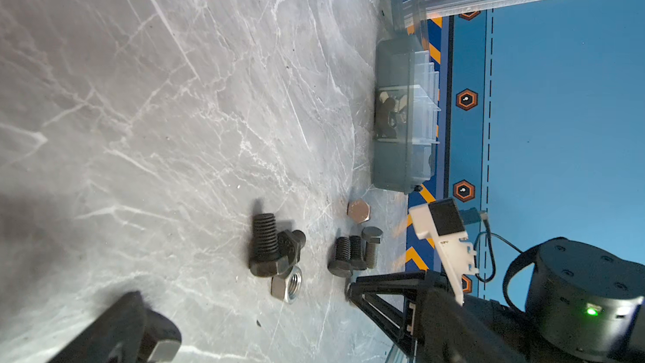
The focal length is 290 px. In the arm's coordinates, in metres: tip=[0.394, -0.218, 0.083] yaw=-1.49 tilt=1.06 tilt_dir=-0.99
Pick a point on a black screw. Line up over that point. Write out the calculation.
Black screw: at (337, 266)
Going straight down, the gripper lands at: (152, 260)
Gap right in the picture ≈ 0.186 m
Gap up in the picture ≈ -0.069 m
Picture right, in the arm's axes = (cos(yaw), sin(yaw)) = (cos(-1.49), sin(-1.49)) = (0.081, -0.997)
Picture up, in the arm's axes = (-sin(yaw), cos(yaw)) = (0.997, 0.081)
Move = gap right × picture right + gap up × picture up = 0.186 × (0.081, -0.997) + (-0.069) × (0.997, 0.081) = (-0.054, -0.191) m
New position = tip + move = (0.394, -0.218) + (-0.054, -0.191) = (0.340, -0.409) m
Distance to move = √((-0.054)² + (-0.191)²) = 0.198 m
Lined up to begin with (within 0.02 m)? 0.198 ≥ 0.02, so no
